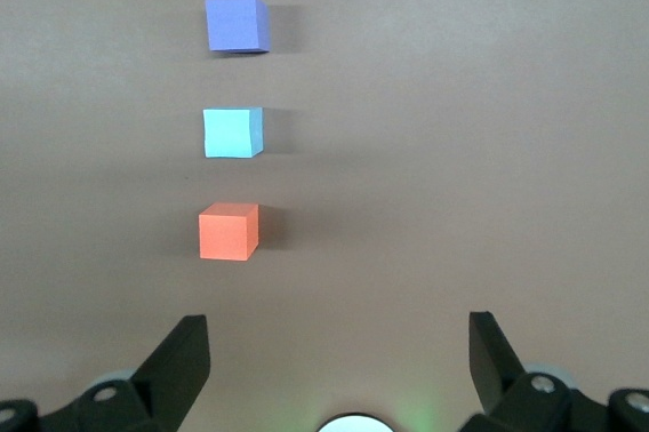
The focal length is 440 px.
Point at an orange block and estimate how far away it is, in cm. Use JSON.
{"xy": [226, 225], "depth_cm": 57.2}
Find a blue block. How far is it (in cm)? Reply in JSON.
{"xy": [237, 20], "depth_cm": 52.2}
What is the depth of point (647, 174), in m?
0.61
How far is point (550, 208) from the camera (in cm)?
62.6
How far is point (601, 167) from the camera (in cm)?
61.4
